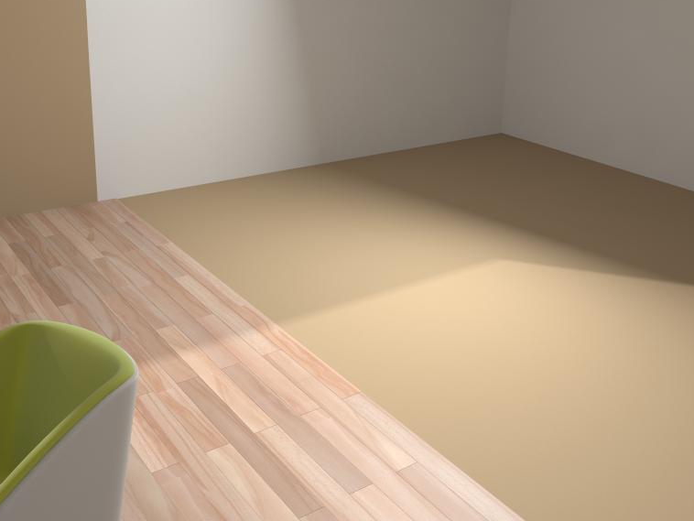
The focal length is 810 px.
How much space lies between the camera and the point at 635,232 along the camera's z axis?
4.47 meters

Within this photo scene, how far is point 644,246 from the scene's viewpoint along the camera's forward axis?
427 cm

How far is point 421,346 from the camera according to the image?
10.7 ft

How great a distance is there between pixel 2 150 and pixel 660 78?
4.05 metres

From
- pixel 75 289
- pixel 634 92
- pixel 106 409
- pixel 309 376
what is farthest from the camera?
pixel 634 92

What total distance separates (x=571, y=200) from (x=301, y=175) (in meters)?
1.75

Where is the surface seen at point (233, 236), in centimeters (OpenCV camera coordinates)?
(-60, -13, 430)

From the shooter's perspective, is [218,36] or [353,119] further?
[353,119]

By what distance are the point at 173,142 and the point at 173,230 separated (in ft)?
2.51

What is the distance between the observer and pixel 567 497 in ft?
8.06

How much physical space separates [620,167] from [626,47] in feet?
2.80

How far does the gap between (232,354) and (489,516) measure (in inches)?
48.0

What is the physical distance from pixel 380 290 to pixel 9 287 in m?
1.63

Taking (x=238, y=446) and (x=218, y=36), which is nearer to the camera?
(x=238, y=446)

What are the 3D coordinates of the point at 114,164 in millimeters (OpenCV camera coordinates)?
(-1346, -562, 4737)

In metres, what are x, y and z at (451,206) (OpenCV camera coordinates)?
(0.63, -0.32, 4.81)

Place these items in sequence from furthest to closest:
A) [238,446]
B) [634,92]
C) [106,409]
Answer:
[634,92] > [238,446] > [106,409]

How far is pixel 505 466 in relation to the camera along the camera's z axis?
8.48ft

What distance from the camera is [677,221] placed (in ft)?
15.2

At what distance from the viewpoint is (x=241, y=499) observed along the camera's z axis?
245 centimetres

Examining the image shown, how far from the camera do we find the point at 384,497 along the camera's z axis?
8.06 feet

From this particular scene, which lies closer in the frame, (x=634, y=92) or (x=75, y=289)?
(x=75, y=289)

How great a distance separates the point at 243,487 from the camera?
2.50 meters
